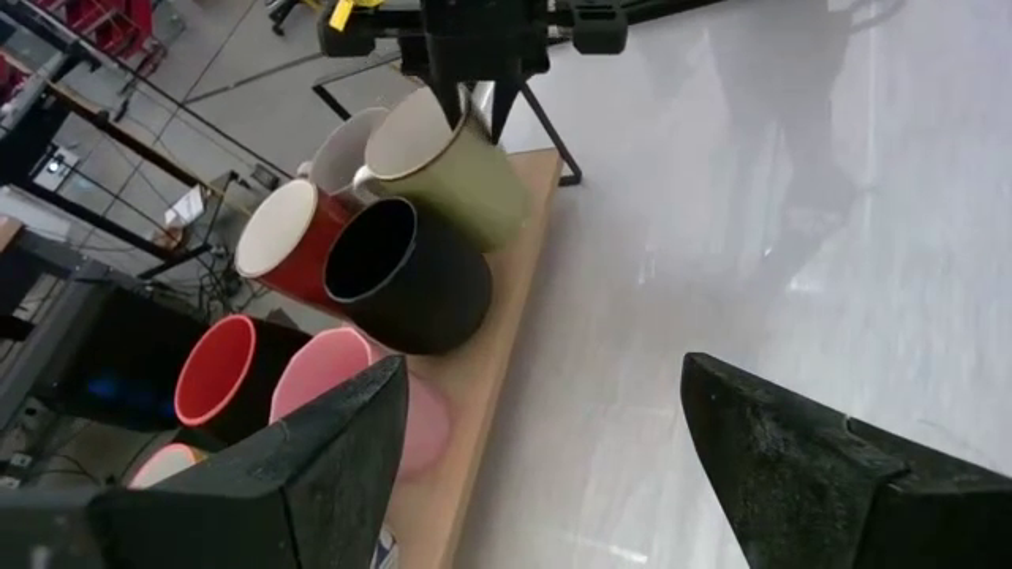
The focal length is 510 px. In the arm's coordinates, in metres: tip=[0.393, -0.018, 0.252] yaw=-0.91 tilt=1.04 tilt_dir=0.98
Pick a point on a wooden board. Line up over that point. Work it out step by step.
Wooden board: pixel (427, 512)
Going straight down, the gripper lands at: (734, 544)
Error right in the image ≈ -0.189 m
Error up in the image ≈ 0.027 m
Image right, in the arm's axes = (cos(yaw), sin(yaw)) = (cos(-0.91), sin(-0.91)) = (0.614, -0.790)
Image up, in the arm's axes = (-sin(yaw), cos(yaw)) = (0.790, 0.614)
Move = error right × image right + error up × image up = -0.189 × (0.614, -0.790) + 0.027 × (0.790, 0.614) = (-0.095, 0.166) m
New position = tip + move = (0.393, -0.018) + (-0.095, 0.166) = (0.298, 0.148) m
Length of the move = √((-0.095)² + 0.166²) = 0.191 m
Lined up before moving (within 0.02 m)? 0.191 ≥ 0.02, so no
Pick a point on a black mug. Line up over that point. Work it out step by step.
Black mug: pixel (405, 274)
Going straight down, the gripper lands at: (734, 544)
Error right in the image ≈ -0.146 m
Error up in the image ≈ 0.149 m
Image right, in the arm's axes = (cos(yaw), sin(yaw)) = (cos(-0.91), sin(-0.91)) = (0.614, -0.790)
Image up, in the arm's axes = (-sin(yaw), cos(yaw)) = (0.790, 0.614)
Move = error right × image right + error up × image up = -0.146 × (0.614, -0.790) + 0.149 × (0.790, 0.614) = (0.028, 0.207) m
New position = tip + move = (0.393, -0.018) + (0.028, 0.207) = (0.421, 0.189) m
Length of the move = √(0.028² + 0.207²) = 0.209 m
Lined up before moving (within 0.02 m)? 0.209 ≥ 0.02, so no
